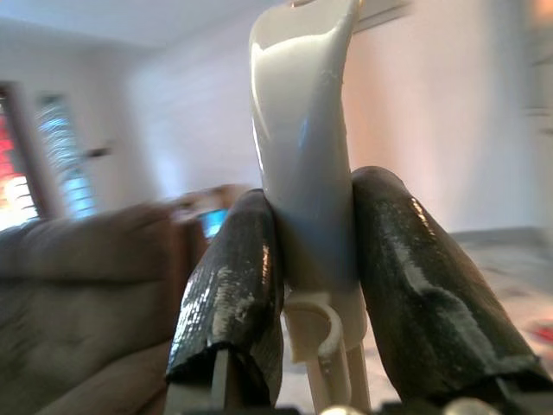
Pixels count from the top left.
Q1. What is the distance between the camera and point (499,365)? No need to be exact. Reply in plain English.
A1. Close to 7 cm.

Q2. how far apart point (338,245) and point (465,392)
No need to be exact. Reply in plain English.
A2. Looks like 4 cm.

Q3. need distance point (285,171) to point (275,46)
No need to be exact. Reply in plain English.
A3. Just about 3 cm.

